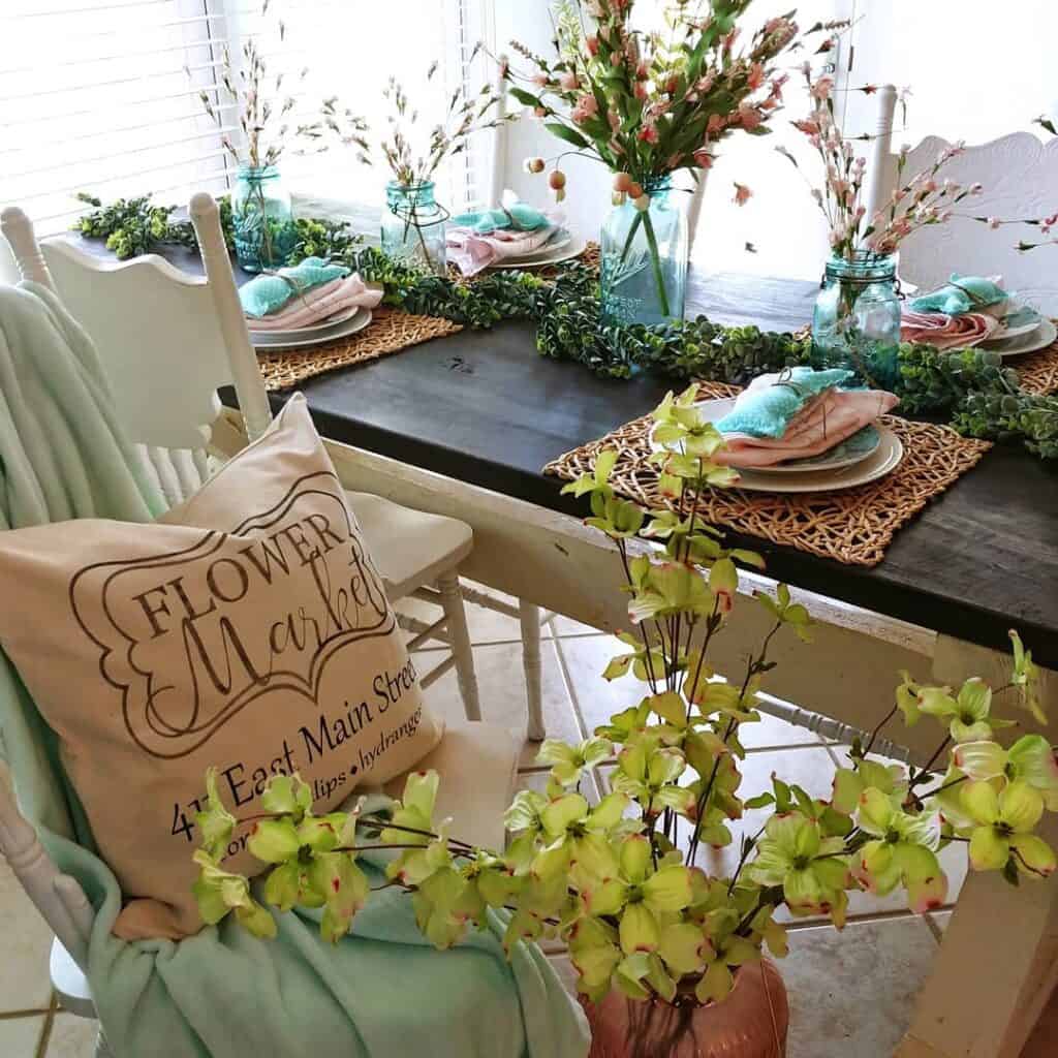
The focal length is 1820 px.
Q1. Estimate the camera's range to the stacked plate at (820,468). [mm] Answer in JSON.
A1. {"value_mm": 1979}

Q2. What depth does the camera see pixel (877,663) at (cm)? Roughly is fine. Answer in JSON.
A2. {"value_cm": 197}

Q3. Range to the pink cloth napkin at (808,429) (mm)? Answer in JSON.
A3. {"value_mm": 1997}

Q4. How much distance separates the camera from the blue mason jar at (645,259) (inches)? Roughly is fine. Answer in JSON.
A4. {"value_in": 93}

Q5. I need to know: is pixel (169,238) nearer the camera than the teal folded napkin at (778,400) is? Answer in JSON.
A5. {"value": false}

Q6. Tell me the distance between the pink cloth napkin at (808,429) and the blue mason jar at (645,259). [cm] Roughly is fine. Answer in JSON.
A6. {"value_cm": 46}

